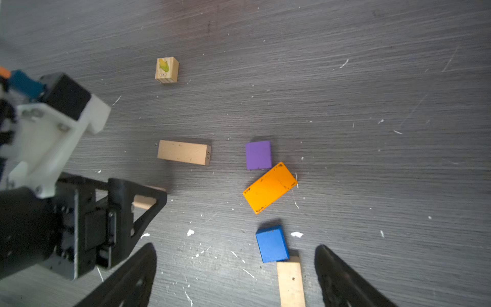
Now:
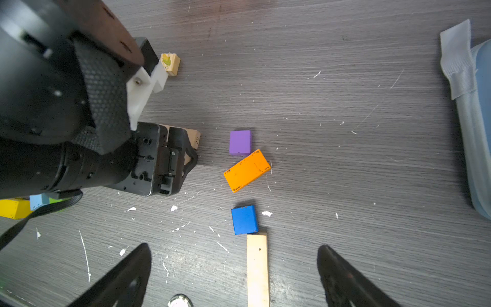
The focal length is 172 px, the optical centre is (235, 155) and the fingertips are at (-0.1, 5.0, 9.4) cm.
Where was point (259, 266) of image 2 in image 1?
[295, 297]
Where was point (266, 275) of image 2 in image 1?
[303, 305]
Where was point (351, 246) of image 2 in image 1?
[403, 269]
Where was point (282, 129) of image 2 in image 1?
[306, 134]
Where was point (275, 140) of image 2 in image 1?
[299, 148]
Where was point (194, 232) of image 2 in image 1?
[215, 258]
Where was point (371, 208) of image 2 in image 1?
[425, 224]
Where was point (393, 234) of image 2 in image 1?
[457, 253]
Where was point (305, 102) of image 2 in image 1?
[332, 99]
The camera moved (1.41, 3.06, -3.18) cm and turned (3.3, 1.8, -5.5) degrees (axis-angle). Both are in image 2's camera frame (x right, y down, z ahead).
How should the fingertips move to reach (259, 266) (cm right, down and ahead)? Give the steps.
In image 1: (295, 297)
Lens distortion: small
With the camera's turn undone = (295, 297) rotated by (-3.3, -1.8, 5.5) degrees = (277, 318)
Disparity in y = 318 - 266 = 52 px
Pixels from centre = 318 - 155 = 163 px
Depth = (focal length * move down - pixels from centre * move ahead) / disparity = (172 * 3.06 - 163 * (-3.18)) / 52 = (526.32 - (-518.34)) / 52 = 1044.66 / 52 = 20.1 cm
Right of the camera ≈ 2.8 cm
Down from the camera ≈ 12.2 cm
Offset = (right, down, depth) - fingertips = (2.8, 12.2, 20.1) - (-0.1, 5.0, 9.4) = (2.9, 7.2, 10.7) cm
Would the fingertips close on that exact spot? no
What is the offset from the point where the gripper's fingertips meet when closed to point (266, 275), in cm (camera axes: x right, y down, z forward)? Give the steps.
In image 1: (303, 305)
Lens distortion: small
With the camera's turn undone = (303, 305) rotated by (-3.3, -1.8, 5.5) degrees = (285, 328)
Disparity in y = 328 - 275 = 53 px
Pixels from centre = 328 - 155 = 173 px
Depth = (focal length * move down - pixels from centre * move ahead) / disparity = (172 * 3.06 - 173 * (-3.18)) / 53 = (526.32 - (-550.14)) / 53 = 1076.46 / 53 = 20.3 cm
Right of the camera ≈ 3.7 cm
Down from the camera ≈ 13.2 cm
Offset = (right, down, depth) - fingertips = (3.7, 13.2, 20.3) - (-0.1, 5.0, 9.4) = (3.8, 8.2, 10.9) cm
Would the fingertips close on that exact spot? no
